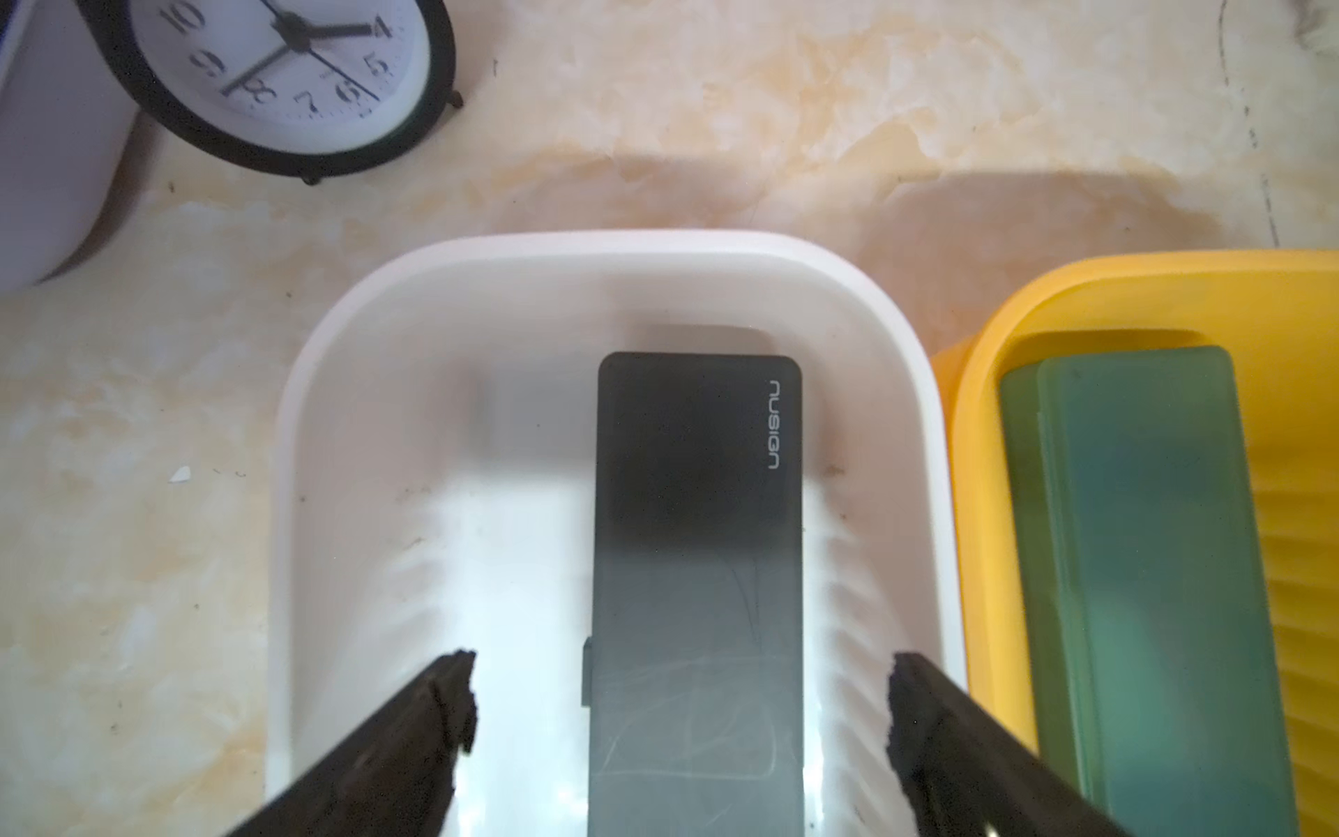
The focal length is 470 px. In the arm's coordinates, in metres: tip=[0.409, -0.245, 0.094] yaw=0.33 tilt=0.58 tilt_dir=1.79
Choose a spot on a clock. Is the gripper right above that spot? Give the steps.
Clock: pixel (290, 71)
Where the gripper would land: (665, 605)
Offset right in the picture ≈ -0.115 m
Offset up in the picture ≈ 0.154 m
Picture right, in the arm's axes = (cos(yaw), sin(yaw)) = (cos(0.33), sin(0.33)) = (0.946, 0.324)
Picture up, in the arm's axes = (-sin(yaw), cos(yaw)) = (-0.324, 0.946)
Move = offset right × picture right + offset up × picture up = -0.115 × (0.946, 0.324) + 0.154 × (-0.324, 0.946) = (-0.159, 0.108) m
Goal = tip + move = (0.409, -0.245) + (-0.159, 0.108) = (0.250, -0.137) m
Length of the move = √((-0.159)² + 0.108²) = 0.192 m
Lined up (within 0.02 m)? 0.192 ≥ 0.02, so no
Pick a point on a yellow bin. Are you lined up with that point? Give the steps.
Yellow bin: pixel (971, 436)
Where the gripper would land: (665, 605)
Offset right in the picture ≈ 0.076 m
Offset up in the picture ≈ 0.048 m
Picture right, in the arm's axes = (cos(yaw), sin(yaw)) = (cos(0.33), sin(0.33)) = (0.946, 0.324)
Picture up, in the arm's axes = (-sin(yaw), cos(yaw)) = (-0.324, 0.946)
Move = offset right × picture right + offset up × picture up = 0.076 × (0.946, 0.324) + 0.048 × (-0.324, 0.946) = (0.056, 0.070) m
Goal = tip + move = (0.409, -0.245) + (0.056, 0.070) = (0.465, -0.175) m
Length of the move = √(0.056² + 0.070²) = 0.090 m
Lined up (within 0.02 m)? 0.090 ≥ 0.02, so no
